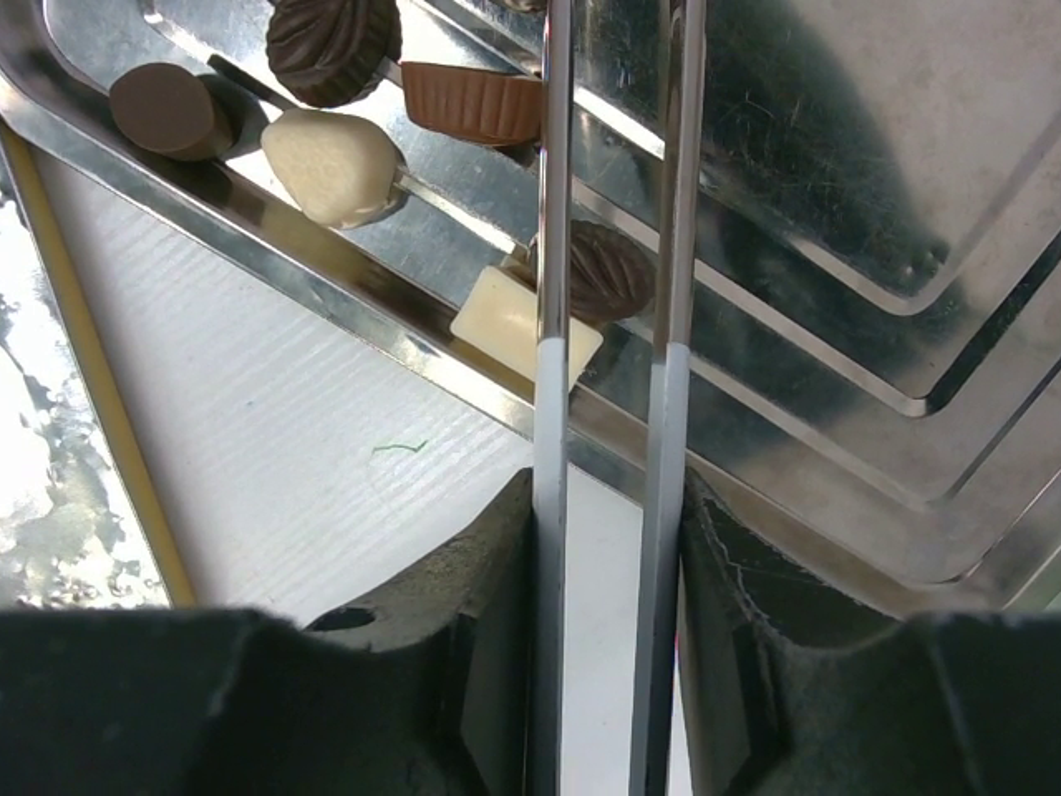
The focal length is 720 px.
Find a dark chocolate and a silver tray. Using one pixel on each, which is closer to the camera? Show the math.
Dark chocolate: at (166, 111), depth ≈ 17.7 cm
Silver tray: at (987, 332), depth ≈ 20.3 cm
Compare the depths: 17.7 < 20.3
Answer: dark chocolate
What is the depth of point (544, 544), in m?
0.117
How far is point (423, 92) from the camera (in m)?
0.172
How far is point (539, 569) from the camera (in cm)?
11.2
